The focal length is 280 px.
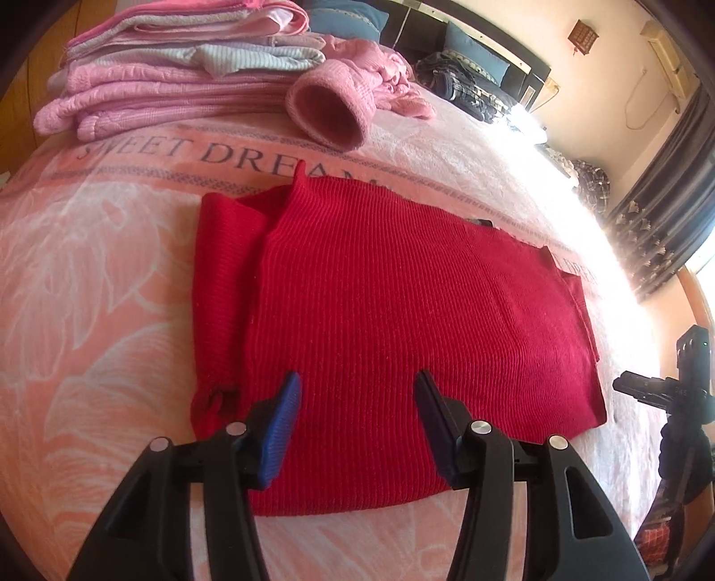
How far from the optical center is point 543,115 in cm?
122.5

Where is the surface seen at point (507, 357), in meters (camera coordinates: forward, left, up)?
(0.188, -0.118, -0.041)

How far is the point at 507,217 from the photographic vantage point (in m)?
0.389

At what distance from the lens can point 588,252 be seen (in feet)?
1.695

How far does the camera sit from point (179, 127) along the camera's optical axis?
9.47 inches

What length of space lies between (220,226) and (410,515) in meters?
0.230

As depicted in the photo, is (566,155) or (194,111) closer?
(194,111)

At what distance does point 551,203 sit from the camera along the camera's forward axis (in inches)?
22.83

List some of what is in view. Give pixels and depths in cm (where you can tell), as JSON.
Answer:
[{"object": "bed", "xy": [89, 313]}, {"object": "red sweater", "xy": [402, 322], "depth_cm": 18.5}]

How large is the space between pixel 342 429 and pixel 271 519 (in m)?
0.068

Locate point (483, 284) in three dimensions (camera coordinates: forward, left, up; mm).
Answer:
(233, -117, 18)

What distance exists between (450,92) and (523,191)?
0.667 metres

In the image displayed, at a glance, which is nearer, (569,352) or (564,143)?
(569,352)

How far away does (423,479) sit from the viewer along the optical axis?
0.133 metres

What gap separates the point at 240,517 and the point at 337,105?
0.365 metres

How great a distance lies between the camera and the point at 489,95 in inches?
33.67

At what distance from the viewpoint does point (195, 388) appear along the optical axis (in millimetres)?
133

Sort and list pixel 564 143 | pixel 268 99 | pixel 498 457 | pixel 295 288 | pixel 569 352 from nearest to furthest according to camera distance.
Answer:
pixel 498 457
pixel 295 288
pixel 569 352
pixel 268 99
pixel 564 143
